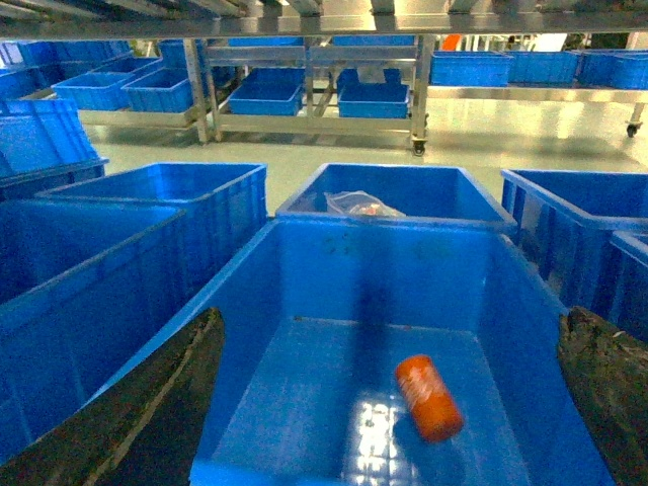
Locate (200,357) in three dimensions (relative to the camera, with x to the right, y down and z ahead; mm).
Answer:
(-27, 22, 84)

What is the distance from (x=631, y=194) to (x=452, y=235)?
0.66 meters

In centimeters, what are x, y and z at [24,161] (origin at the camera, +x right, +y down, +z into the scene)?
(-66.9, -19.9, 88.5)

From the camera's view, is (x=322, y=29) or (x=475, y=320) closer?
(x=475, y=320)

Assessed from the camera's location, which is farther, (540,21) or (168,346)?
(540,21)

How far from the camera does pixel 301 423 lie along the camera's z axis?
1.449ft

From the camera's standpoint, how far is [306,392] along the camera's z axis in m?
0.48

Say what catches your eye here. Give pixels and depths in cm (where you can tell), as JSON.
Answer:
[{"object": "clear plastic bag", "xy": [365, 206]}, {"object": "orange cap", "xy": [428, 397], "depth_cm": 42.4}]

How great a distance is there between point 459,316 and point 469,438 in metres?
0.21

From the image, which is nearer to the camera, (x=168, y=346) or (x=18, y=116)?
(x=168, y=346)

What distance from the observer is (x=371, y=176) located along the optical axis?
1.00 m

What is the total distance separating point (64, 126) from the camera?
39.87 inches

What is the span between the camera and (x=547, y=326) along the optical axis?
36.0 cm

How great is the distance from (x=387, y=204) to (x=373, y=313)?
0.47 metres

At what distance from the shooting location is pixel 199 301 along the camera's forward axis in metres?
0.36

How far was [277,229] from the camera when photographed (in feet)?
1.90

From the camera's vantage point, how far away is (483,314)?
22.37 inches

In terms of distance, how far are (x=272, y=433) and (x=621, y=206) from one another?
95.2 centimetres
